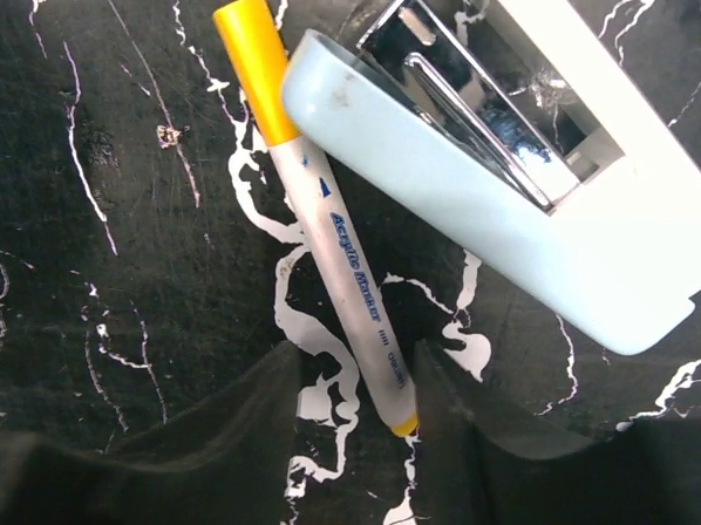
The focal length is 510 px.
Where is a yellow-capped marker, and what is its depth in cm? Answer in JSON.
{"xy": [254, 34], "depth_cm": 10.7}
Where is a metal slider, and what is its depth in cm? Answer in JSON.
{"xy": [409, 46], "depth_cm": 9.7}
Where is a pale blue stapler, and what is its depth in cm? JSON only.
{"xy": [596, 217], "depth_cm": 10.5}
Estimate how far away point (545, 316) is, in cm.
14.6
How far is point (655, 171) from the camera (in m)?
0.099
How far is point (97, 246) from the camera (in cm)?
14.4
